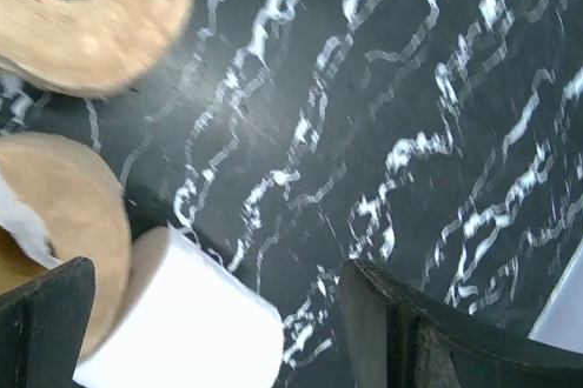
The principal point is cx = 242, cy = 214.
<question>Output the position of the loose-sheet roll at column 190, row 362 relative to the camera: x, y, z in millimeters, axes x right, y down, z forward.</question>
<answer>[-29, 81, 253]</answer>
